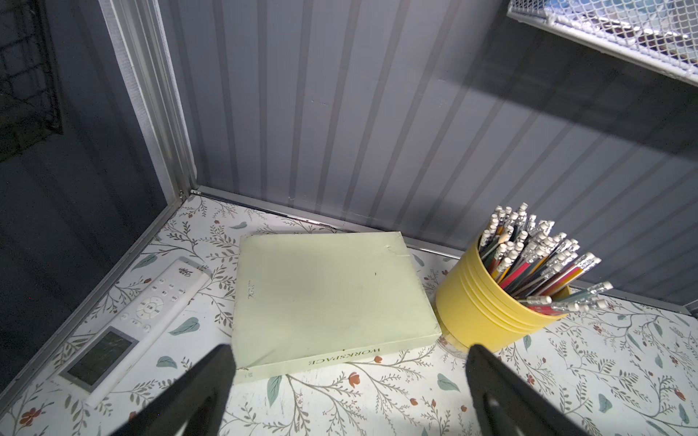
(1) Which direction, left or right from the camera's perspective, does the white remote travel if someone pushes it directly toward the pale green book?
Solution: Right.
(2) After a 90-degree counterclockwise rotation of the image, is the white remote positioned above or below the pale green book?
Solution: Below.
